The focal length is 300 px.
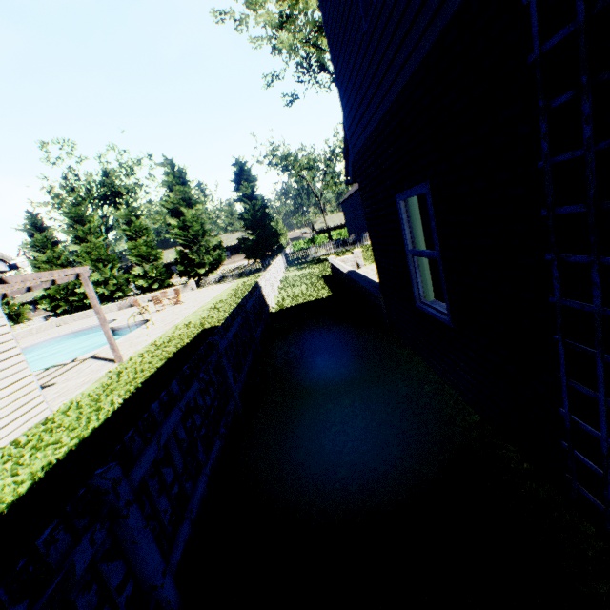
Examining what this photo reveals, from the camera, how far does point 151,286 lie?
108 feet

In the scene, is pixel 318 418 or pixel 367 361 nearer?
pixel 318 418

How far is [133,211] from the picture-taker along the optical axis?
32.2m

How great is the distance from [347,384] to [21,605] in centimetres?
388

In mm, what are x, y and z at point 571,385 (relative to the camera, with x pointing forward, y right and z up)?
(1901, 1661, -502)

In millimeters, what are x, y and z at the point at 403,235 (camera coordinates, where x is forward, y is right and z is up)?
(4188, 1354, 949)

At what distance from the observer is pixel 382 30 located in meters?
3.24

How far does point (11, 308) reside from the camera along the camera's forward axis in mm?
32500

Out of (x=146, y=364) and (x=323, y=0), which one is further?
(x=146, y=364)

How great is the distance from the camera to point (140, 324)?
1898cm

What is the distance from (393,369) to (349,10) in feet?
16.6

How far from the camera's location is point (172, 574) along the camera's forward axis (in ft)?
7.61

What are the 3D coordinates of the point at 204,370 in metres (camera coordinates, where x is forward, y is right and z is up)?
(3.91, -1.29, -0.84)

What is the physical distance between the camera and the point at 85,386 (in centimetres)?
833

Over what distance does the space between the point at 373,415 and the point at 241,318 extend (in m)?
3.66

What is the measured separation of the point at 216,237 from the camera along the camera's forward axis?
3375cm

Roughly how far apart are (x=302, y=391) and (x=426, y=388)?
1850 millimetres

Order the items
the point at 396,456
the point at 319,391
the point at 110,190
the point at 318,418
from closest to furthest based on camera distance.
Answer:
the point at 396,456 → the point at 318,418 → the point at 319,391 → the point at 110,190

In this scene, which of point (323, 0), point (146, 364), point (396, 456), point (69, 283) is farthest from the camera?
point (69, 283)

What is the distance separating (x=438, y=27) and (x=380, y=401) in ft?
12.4

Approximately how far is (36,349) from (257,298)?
2349cm

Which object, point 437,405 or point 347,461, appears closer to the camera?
point 347,461

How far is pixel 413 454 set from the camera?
118 inches
